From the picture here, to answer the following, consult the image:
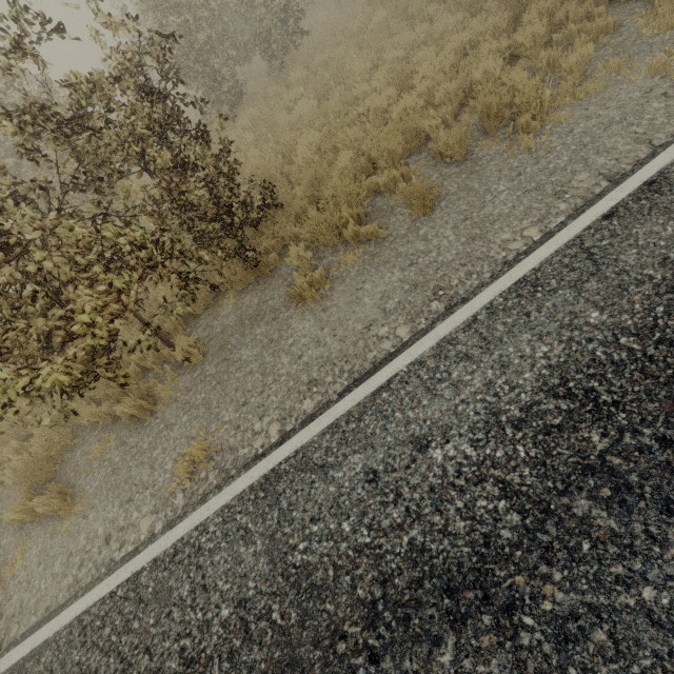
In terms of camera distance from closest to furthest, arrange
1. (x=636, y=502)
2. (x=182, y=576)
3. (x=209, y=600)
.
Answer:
(x=636, y=502), (x=209, y=600), (x=182, y=576)

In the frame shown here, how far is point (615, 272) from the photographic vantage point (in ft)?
10.6

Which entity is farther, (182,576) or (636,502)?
(182,576)

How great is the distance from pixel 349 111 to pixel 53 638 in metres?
10.5

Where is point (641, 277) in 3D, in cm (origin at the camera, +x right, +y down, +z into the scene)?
(281, -55, 310)

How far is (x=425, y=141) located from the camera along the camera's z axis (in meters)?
6.34

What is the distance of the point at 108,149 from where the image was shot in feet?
13.7

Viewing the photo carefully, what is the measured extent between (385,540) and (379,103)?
25.9ft

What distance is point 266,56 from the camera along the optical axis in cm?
1127

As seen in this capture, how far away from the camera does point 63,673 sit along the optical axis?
3398 millimetres

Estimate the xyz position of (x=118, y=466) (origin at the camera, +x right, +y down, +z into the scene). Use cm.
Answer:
(-323, 191, 498)

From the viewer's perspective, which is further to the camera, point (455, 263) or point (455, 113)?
point (455, 113)

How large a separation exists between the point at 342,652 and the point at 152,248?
439 cm

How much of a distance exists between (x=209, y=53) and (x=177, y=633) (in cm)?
1354

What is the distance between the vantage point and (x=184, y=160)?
180 inches

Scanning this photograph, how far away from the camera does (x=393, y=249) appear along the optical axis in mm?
5027

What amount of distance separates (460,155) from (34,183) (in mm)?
5854

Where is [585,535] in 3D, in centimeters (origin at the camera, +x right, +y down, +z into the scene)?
(169, 135, 230)

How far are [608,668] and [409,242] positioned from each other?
4.50 metres

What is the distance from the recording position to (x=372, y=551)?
110 inches

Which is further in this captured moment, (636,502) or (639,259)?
(639,259)

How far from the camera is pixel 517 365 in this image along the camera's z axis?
314 centimetres

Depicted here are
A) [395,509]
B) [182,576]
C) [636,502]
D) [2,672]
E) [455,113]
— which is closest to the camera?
[636,502]
